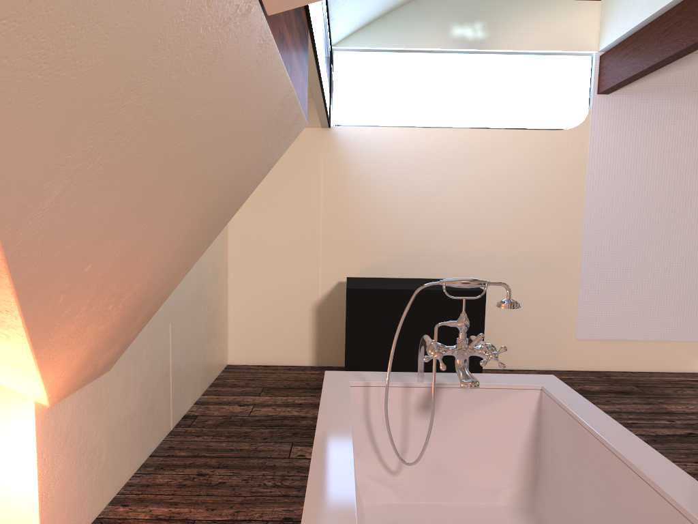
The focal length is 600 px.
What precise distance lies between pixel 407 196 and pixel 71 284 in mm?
3729

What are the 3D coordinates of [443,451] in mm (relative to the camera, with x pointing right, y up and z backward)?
(307, -537, -1964)

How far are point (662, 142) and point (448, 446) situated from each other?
387 cm

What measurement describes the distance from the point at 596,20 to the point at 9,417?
4775mm

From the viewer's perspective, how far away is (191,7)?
0.87m

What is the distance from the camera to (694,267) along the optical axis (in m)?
4.84

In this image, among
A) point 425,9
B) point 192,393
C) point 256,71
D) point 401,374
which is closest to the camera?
point 256,71

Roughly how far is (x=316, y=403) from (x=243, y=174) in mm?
2265

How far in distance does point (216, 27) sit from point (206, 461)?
2402mm

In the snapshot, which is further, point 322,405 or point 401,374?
point 401,374

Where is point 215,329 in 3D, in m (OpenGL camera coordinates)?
(-0.98, -0.32, -4.46)

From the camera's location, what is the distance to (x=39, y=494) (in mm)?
1941

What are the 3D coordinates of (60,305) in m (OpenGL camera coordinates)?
(-0.63, -0.04, -1.31)

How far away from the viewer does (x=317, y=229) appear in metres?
4.81

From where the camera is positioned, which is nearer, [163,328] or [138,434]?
[138,434]

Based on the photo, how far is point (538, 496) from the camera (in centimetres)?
190

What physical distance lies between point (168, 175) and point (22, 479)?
123 centimetres

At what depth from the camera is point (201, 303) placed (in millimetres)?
3998

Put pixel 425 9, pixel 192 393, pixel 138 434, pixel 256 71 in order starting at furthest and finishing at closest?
pixel 425 9, pixel 192 393, pixel 138 434, pixel 256 71

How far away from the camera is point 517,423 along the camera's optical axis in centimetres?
197

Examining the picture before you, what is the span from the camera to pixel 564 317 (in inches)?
193

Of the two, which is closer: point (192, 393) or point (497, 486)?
point (497, 486)

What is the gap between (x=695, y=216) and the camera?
480cm
